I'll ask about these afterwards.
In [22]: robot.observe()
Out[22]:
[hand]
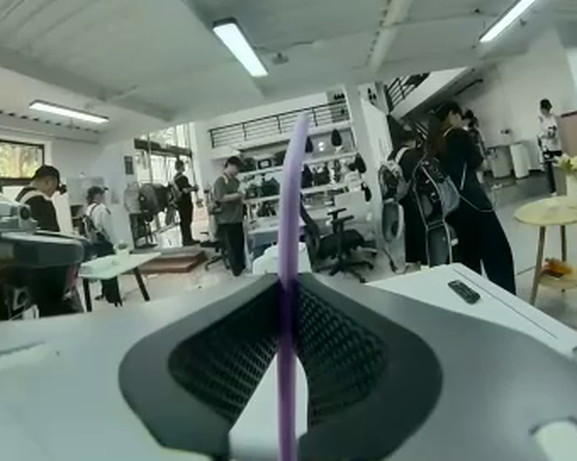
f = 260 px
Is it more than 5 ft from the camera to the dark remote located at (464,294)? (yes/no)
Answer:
no
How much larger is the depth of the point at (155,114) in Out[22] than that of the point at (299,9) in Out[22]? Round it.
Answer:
7 ft
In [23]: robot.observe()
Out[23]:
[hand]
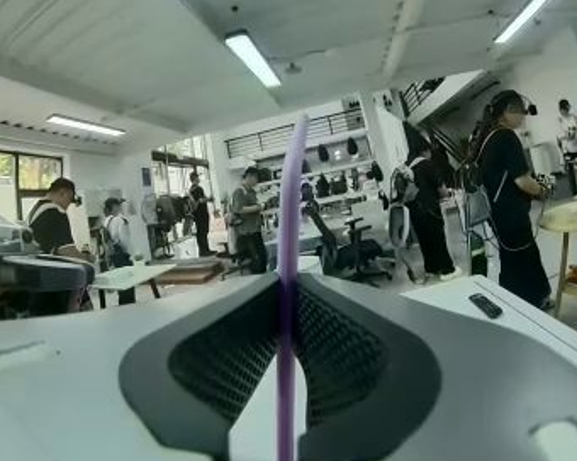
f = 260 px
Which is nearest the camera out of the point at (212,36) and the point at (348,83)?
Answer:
the point at (212,36)
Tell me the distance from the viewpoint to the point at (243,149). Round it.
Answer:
15 ft
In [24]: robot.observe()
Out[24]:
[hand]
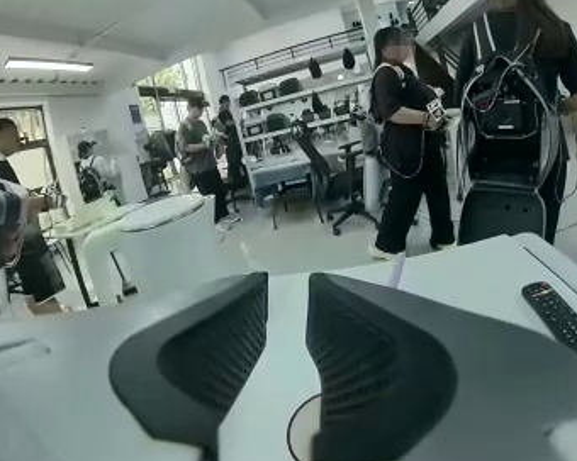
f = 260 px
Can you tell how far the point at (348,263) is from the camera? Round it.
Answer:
6 ft
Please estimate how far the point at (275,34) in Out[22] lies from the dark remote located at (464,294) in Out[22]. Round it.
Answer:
10 ft
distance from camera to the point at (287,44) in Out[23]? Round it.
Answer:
8 ft
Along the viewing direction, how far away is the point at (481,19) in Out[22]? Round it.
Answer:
7 ft
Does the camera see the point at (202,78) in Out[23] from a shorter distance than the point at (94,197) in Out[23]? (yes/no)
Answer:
yes
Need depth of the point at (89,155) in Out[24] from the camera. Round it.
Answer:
9 ft
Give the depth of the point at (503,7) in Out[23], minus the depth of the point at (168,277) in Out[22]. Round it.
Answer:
-8 ft
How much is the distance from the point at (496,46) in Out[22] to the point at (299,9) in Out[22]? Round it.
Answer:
12 ft
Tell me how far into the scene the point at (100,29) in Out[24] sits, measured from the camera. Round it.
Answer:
7 ft
